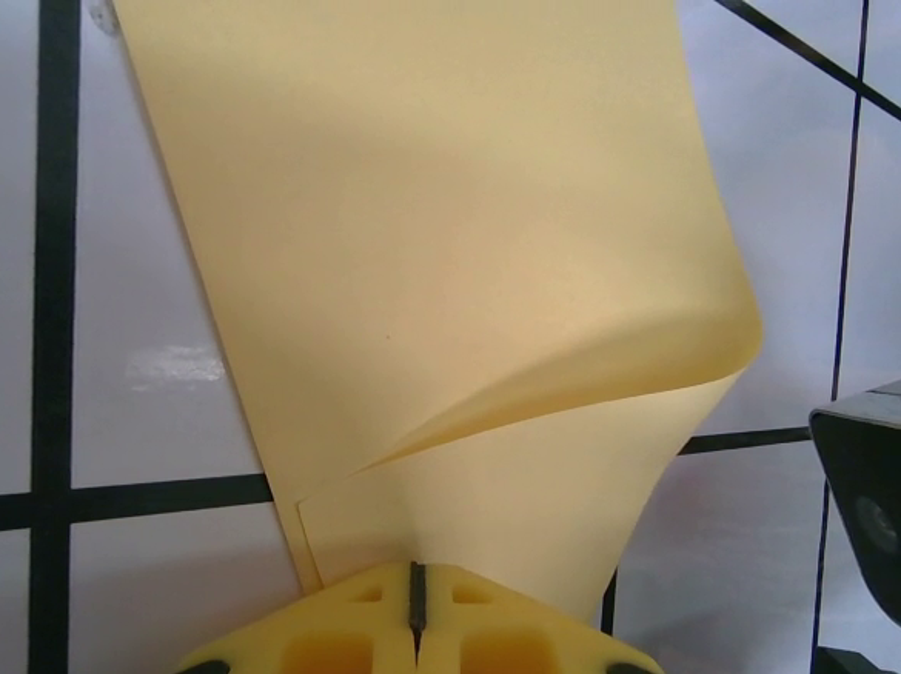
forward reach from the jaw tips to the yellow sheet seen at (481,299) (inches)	1
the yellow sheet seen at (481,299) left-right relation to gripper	right
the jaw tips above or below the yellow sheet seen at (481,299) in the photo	below
